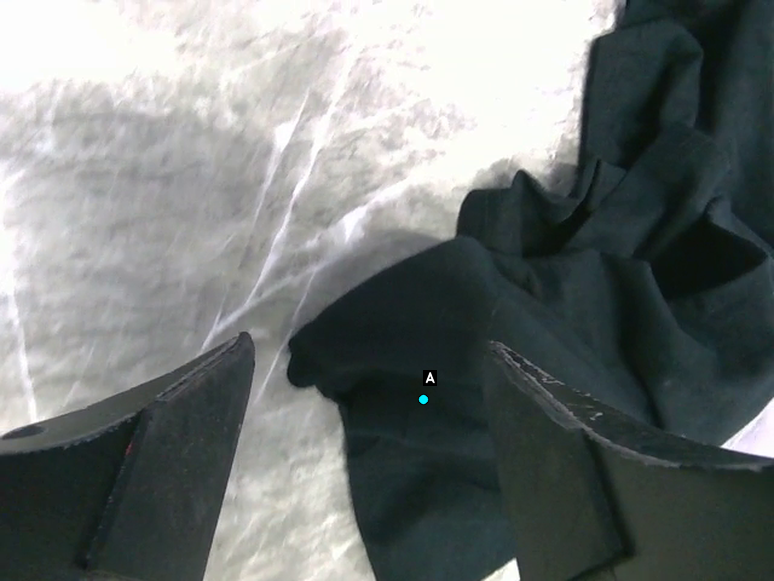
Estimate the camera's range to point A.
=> 0.176 m
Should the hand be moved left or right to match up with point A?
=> right
